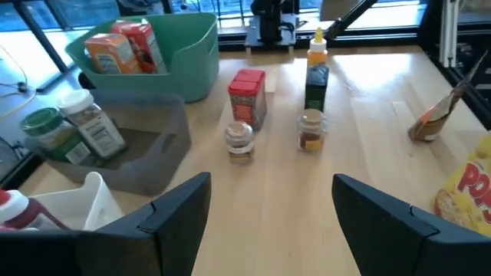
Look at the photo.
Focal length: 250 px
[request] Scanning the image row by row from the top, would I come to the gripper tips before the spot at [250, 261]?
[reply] yes
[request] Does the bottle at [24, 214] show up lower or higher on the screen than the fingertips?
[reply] lower
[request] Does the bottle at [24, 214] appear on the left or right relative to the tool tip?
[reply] left
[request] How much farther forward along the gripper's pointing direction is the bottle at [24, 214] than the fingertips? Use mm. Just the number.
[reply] 108
